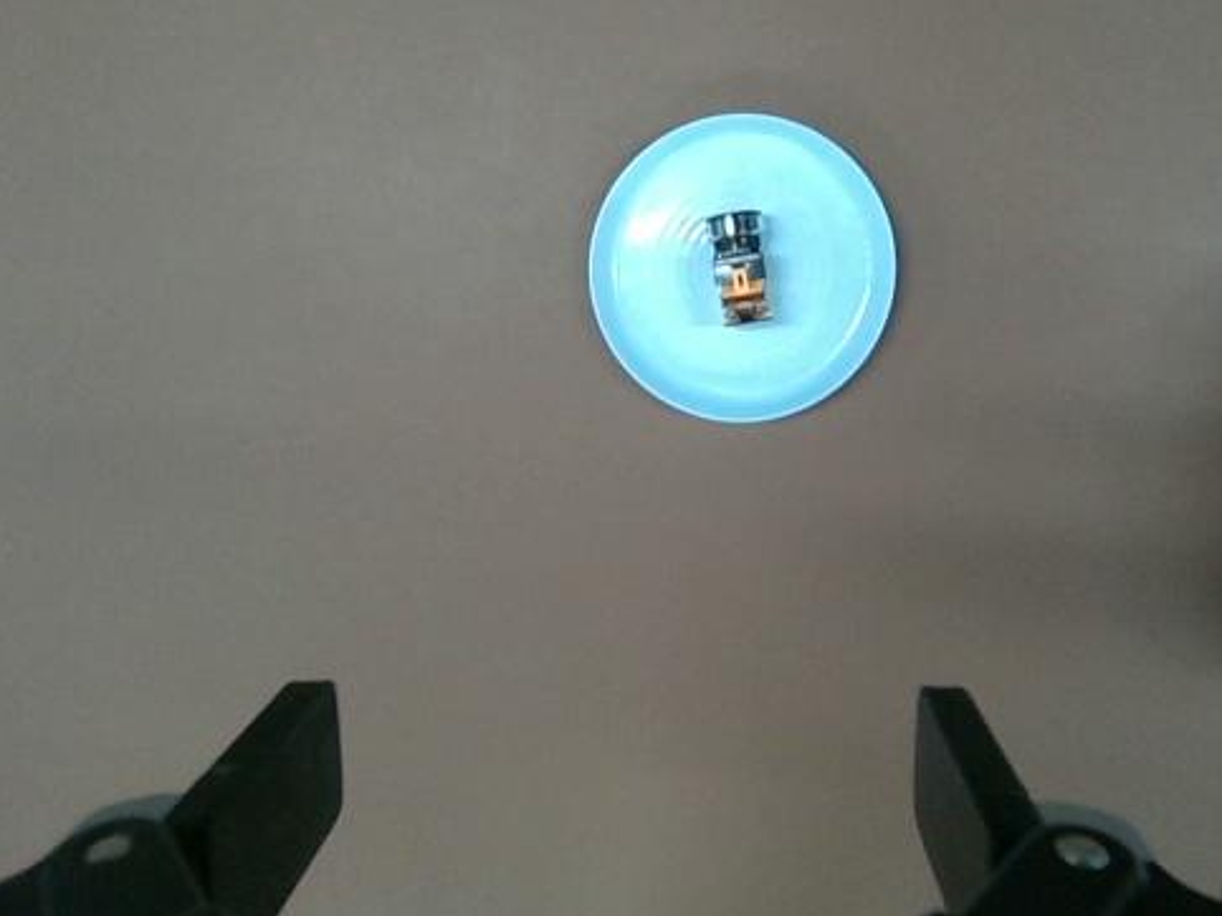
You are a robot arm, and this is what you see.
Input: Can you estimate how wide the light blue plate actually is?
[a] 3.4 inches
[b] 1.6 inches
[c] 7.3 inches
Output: [c]
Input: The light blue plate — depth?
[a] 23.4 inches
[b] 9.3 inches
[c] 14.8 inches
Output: [a]
